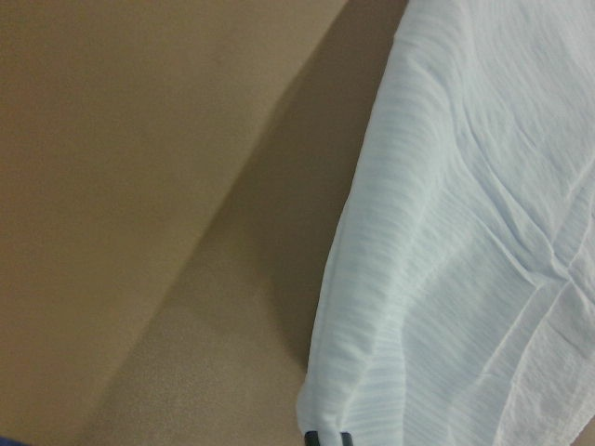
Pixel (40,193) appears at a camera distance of 15 cm.
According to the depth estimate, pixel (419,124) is 20 cm from the camera.
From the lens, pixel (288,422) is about 22 cm away.
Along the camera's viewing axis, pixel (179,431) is 20 cm out.
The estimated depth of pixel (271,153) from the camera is 19 cm.
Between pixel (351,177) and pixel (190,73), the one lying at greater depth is pixel (351,177).
